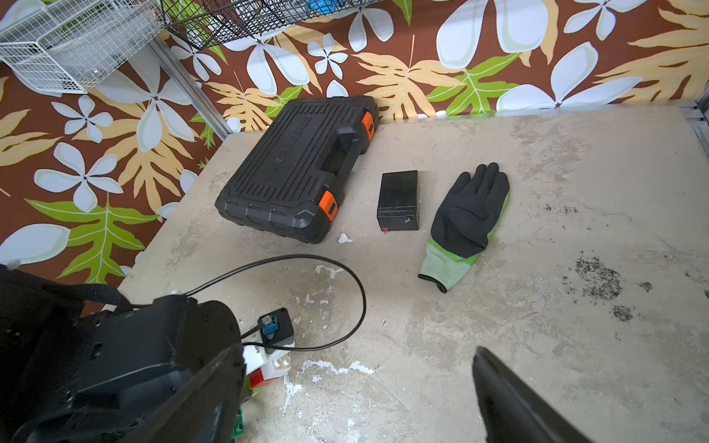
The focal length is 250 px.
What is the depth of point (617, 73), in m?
0.462
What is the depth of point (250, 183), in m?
0.548
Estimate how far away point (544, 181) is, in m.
0.435
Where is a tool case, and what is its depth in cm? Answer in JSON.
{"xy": [281, 196], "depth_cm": 49.5}
